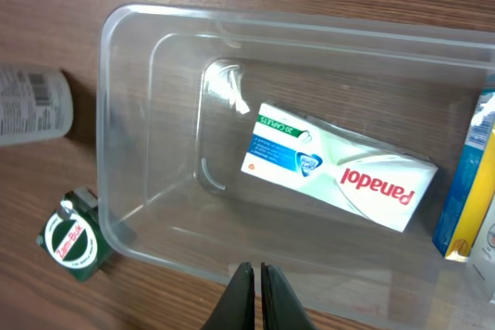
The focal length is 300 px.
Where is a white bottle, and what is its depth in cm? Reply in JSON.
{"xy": [21, 98], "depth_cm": 22.3}
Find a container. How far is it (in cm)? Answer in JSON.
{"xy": [385, 78], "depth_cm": 20.9}
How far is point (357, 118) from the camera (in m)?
0.219
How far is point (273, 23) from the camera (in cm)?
12.6
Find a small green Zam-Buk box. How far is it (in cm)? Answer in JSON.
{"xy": [70, 237], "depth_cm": 26.9}
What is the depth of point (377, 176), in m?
0.193
